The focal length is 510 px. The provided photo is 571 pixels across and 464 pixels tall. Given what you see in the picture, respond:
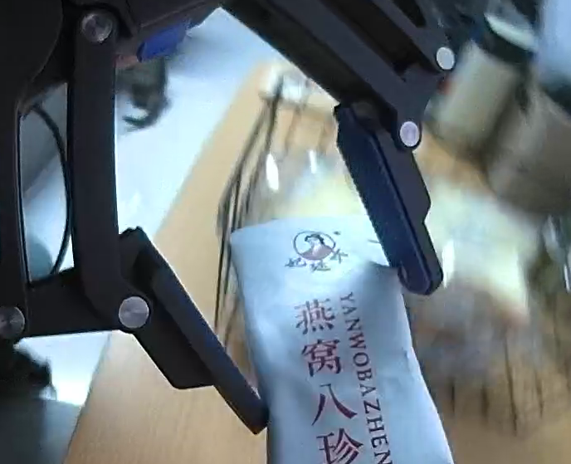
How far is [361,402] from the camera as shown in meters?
0.133

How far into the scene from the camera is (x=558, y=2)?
0.503m

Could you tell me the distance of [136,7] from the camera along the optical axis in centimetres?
10.6

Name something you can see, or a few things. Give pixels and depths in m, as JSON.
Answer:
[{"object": "sachet", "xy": [355, 419], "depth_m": 0.130}]

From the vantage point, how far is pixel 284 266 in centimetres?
17.3

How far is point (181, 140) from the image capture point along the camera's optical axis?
1747 millimetres

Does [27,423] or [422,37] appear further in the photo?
[27,423]

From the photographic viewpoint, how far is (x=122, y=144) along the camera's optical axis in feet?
5.437

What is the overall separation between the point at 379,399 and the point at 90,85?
0.357 feet

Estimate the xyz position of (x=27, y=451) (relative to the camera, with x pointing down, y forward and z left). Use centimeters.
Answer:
(16.5, 35.6, 22.1)

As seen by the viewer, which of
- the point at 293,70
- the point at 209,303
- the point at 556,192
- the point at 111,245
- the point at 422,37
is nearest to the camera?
the point at 111,245

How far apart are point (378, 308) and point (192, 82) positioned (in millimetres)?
2074

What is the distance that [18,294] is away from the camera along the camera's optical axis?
0.337ft

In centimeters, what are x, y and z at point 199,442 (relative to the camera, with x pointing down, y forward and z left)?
(12.2, 28.3, 5.4)

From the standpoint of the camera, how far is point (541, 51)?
0.526 m

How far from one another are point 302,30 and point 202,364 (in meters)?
0.091

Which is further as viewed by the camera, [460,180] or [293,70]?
[293,70]

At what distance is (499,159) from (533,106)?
9.0 centimetres
